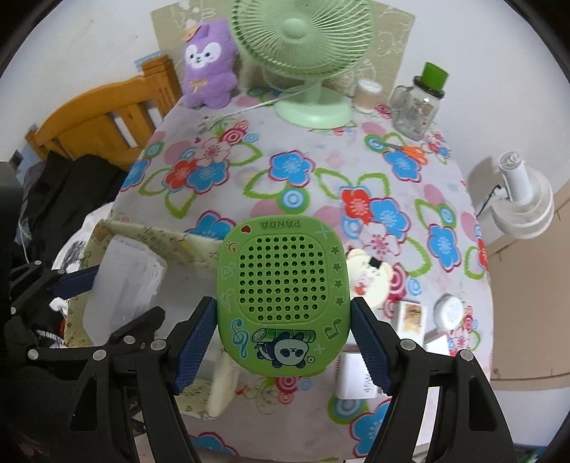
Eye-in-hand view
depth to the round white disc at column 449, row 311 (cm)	23.1
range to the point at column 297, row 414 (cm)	20.1
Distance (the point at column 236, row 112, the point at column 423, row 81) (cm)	39.8
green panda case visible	yes
